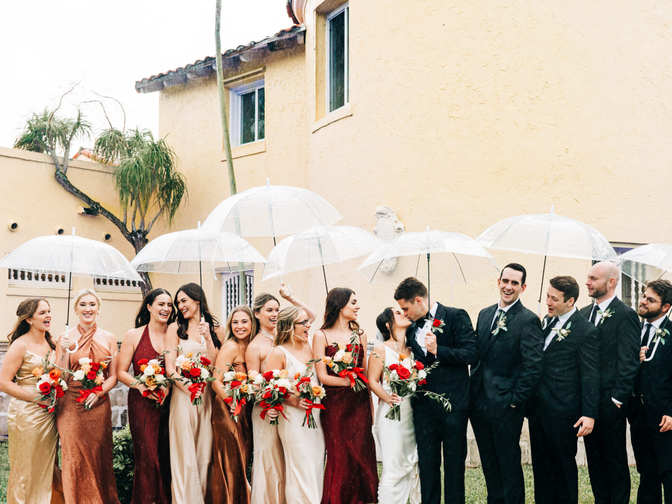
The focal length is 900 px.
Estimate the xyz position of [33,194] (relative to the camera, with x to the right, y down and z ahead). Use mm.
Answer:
(-5673, -1091, 17692)

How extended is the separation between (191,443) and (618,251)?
262 inches

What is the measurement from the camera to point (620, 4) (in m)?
11.6

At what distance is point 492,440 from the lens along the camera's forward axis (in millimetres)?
7310

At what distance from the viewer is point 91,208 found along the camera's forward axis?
18355mm

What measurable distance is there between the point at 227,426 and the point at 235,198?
2.21 metres

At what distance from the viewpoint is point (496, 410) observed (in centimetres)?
716

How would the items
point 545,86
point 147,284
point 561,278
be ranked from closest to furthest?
point 561,278 → point 545,86 → point 147,284

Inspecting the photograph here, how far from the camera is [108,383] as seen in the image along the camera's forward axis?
771 centimetres

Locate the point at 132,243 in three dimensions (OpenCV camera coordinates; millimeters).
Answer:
(-4037, -179, 18609)

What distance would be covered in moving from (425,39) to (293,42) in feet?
13.9

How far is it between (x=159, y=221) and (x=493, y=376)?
12731 millimetres

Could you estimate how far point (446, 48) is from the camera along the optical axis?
39.2 ft

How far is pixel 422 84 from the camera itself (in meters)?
12.2

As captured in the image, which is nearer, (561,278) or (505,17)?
(561,278)

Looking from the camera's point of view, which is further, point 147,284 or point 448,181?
point 147,284

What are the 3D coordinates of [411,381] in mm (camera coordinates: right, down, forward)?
(603, 1033, 7187)

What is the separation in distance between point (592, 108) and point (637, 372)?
5.26 metres

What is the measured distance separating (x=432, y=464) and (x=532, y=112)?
5.80m

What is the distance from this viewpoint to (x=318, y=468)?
7545 millimetres

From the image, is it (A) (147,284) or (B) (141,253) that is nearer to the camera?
(B) (141,253)

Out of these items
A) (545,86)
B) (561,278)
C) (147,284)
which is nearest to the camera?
(561,278)

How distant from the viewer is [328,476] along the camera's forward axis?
7.53m
